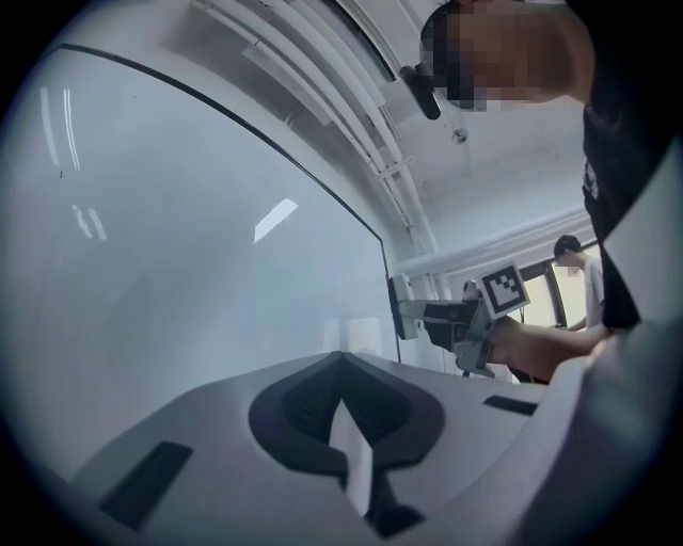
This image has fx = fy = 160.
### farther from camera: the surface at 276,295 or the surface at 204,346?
the surface at 276,295

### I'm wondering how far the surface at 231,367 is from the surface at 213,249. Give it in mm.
~137 millimeters

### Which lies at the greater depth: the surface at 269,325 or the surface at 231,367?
the surface at 269,325

